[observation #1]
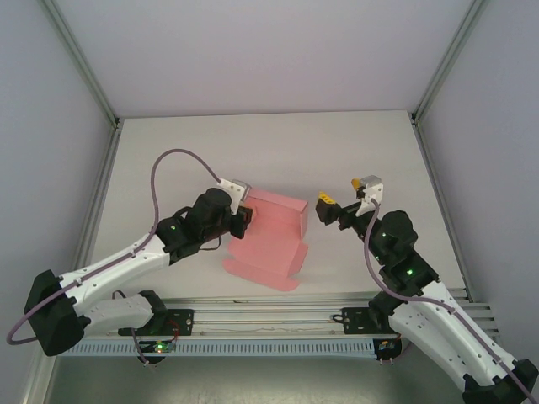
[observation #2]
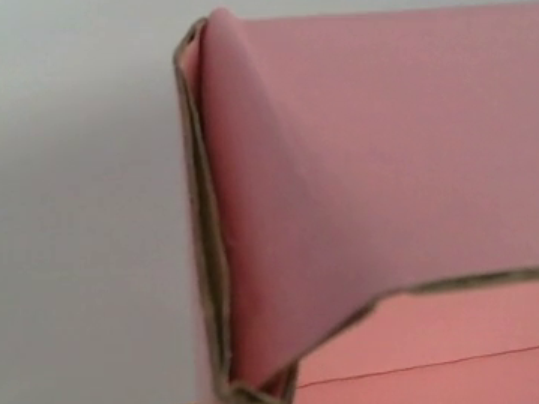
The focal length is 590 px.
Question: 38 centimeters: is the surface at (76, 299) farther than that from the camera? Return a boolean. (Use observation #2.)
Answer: false

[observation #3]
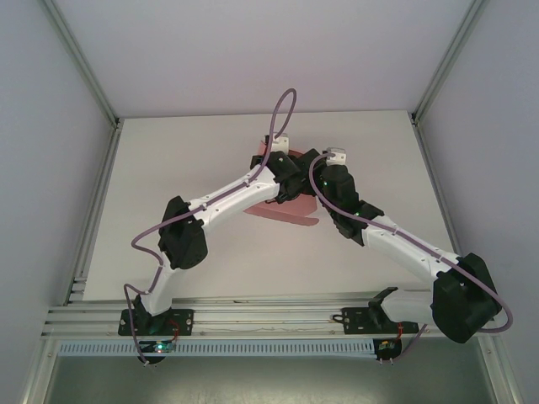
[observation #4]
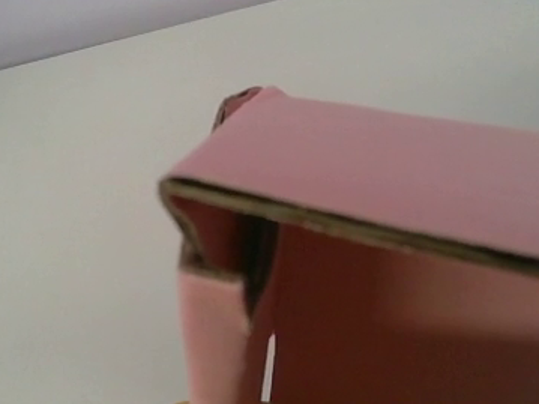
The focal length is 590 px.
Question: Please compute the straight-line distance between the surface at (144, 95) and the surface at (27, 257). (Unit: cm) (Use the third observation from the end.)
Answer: It's about 11.8 centimeters.

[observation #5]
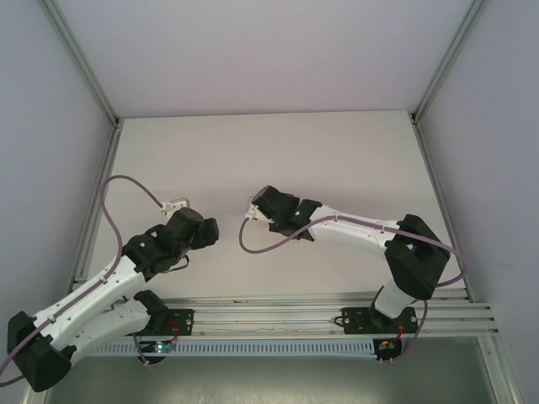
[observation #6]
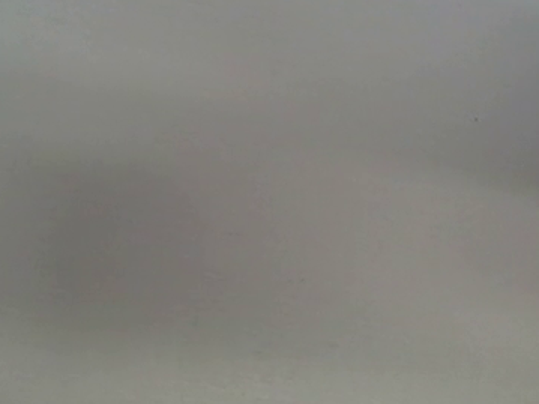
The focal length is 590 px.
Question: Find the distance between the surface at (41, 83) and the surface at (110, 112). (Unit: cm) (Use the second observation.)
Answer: Estimated: 4.1 centimeters.

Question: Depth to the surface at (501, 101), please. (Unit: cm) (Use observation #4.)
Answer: Looks like 34.2 centimeters.

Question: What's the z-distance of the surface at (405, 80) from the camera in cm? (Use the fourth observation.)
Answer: Around 37.4 centimeters.

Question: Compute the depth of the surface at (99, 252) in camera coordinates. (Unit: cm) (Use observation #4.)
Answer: About 40.9 centimeters from the camera.

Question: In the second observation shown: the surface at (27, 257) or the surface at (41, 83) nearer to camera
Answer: The surface at (27, 257) is closer to the camera.

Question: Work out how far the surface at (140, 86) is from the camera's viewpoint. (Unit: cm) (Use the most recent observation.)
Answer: 23.2 centimeters.

